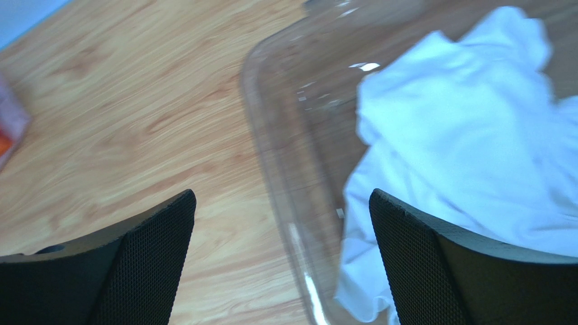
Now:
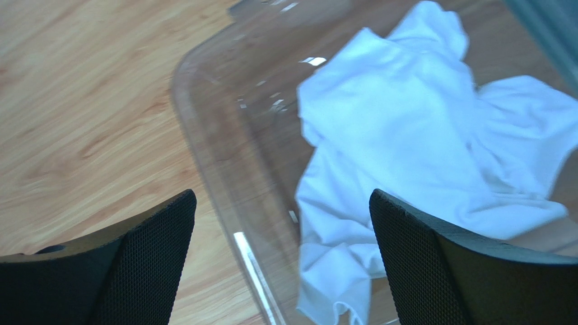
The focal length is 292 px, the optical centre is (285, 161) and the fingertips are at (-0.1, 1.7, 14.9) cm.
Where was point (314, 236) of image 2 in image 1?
[358, 232]
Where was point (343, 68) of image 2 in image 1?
[408, 70]
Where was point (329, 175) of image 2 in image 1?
[380, 174]
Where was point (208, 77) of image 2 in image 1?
[274, 67]
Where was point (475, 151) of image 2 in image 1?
[545, 168]
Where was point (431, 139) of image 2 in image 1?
[495, 149]
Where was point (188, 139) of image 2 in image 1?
[250, 123]
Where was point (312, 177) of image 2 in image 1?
[363, 174]
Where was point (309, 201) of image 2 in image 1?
[357, 197]
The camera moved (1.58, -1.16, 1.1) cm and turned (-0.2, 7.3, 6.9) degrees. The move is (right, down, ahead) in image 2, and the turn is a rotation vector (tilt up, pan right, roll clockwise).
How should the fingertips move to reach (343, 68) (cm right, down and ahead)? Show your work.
Match in image 1: (408, 70)
Lens distortion: small
Corrected for the turn = (408, 70) rotated by (0.2, -7.3, -6.9) degrees = (355, 61)
Parallax in x = 355 - 343 = 12 px
Pixels from centre = 355 - 285 = 70 px
Depth = (focal length * move right - pixels from centre * move ahead) / parallax = (292 * 1.58 - 70 * 1.1) / 12 = (461.36 - 77) / 12 = 384.36 / 12 = 32.0 cm
Right of the camera = (x - centre x) * depth / focal length = (343 - 285) * 32.0 / 292 = 6.4 cm
Down from the camera = (y - centre y) * depth / focal length = (68 - 161) * 32.0 / 292 = -10.2 cm
From the fingertips = (right, down, depth) - fingertips = (6.4, -10.2, 32.0) - (-0.1, 1.7, 14.9) = (6.5, -11.9, 17.1) cm
Between the fingers? no
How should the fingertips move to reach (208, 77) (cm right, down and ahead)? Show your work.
Match in image 1: (274, 67)
Lens distortion: small
Corrected for the turn = (274, 67) rotated by (0.2, -7.3, -6.9) degrees = (225, 69)
Parallax in x = 225 - 208 = 17 px
Pixels from centre = 225 - 285 = -60 px
Depth = (focal length * move right - pixels from centre * move ahead) / parallax = (292 * 1.58 - (-60) * 1.1) / 17 = (461.36 - (-66)) / 17 = 527.36 / 17 = 31.0 cm
Right of the camera = (x - centre x) * depth / focal length = (208 - 285) * 31.0 / 292 = -8.2 cm
Down from the camera = (y - centre y) * depth / focal length = (77 - 161) * 31.0 / 292 = -8.9 cm
From the fingertips = (right, down, depth) - fingertips = (-8.2, -8.9, 31.0) - (-0.1, 1.7, 14.9) = (-8.1, -10.6, 16.1) cm
Between the fingers? no
